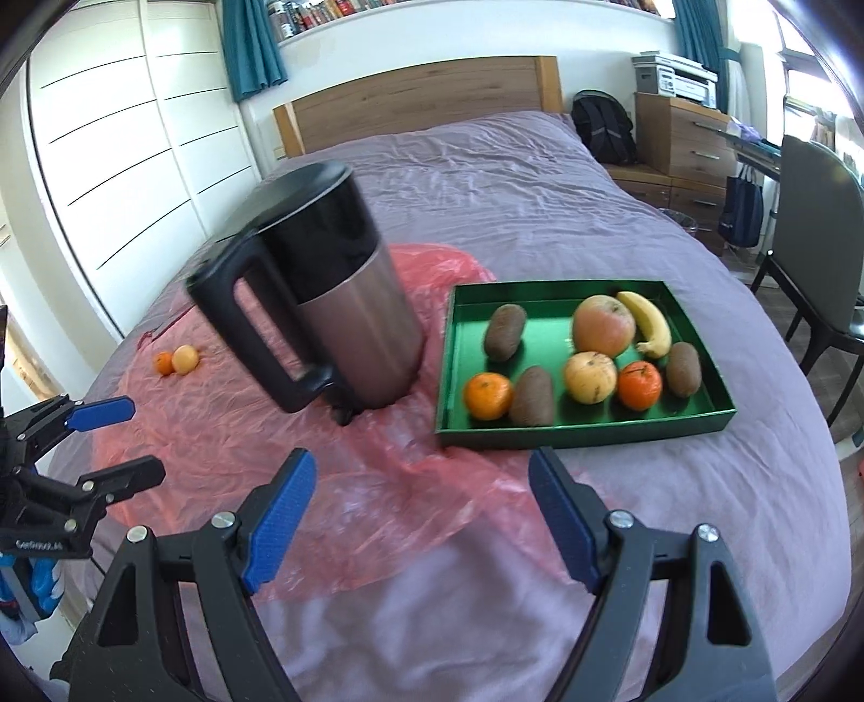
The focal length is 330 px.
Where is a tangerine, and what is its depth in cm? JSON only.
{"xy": [487, 396], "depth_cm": 28.6}
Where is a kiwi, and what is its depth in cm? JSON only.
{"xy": [505, 328], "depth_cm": 34.0}
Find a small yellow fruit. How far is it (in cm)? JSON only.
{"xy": [184, 359], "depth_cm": 46.1}
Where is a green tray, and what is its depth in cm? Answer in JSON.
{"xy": [550, 303], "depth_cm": 40.2}
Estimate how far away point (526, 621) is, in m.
0.163
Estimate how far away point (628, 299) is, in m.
0.347
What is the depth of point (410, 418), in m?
0.308
